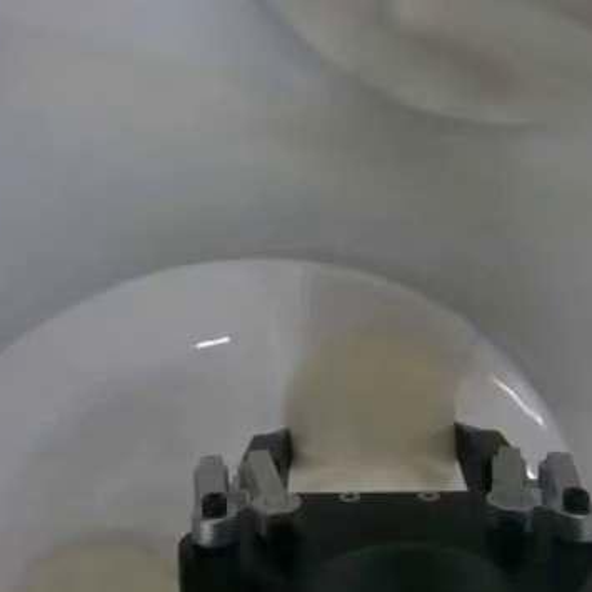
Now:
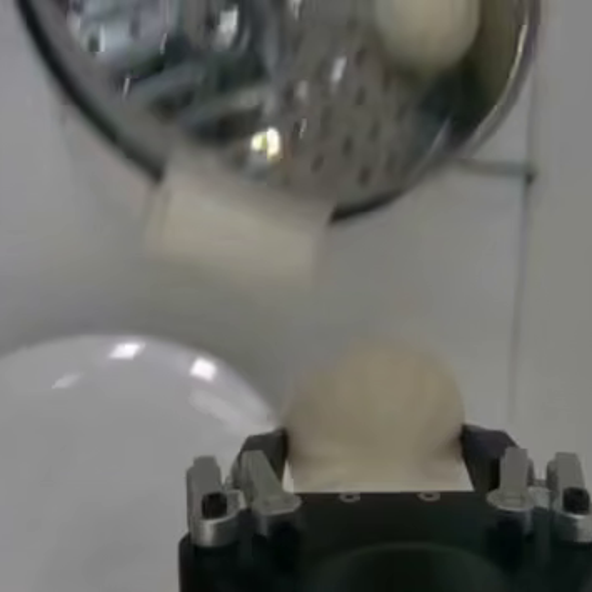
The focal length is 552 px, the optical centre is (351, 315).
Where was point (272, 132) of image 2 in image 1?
out of view
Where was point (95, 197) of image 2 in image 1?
[251, 30]
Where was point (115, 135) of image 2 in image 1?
out of view
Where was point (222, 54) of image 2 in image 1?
out of view
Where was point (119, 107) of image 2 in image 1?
out of view
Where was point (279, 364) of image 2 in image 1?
[541, 331]
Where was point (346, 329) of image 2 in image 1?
out of view
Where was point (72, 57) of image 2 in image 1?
out of view
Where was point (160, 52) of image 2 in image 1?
out of view
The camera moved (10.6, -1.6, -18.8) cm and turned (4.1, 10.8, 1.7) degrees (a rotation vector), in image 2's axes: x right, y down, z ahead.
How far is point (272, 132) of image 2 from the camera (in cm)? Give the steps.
Match in image 1: out of view, so can't triangulate
Depth by eye ≈ 33.9 cm
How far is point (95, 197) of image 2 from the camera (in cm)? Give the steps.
Match in image 1: (251, 30)
Lens distortion: small
With the camera's turn undone = (251, 30) rotated by (-4.1, -10.8, -1.7) degrees = (136, 69)
Shift in y = 69 - 197 = -128 px
Pixels from centre = 69 - 315 = -246 px
Depth = (focal length * move down - pixels from centre * move ahead) / shift = (552 * (-1.6) - (-246) * (-18.8)) / (-128) = (-883.2 - 4624.8) / (-128) = -5508 / (-128) = 43.0 cm
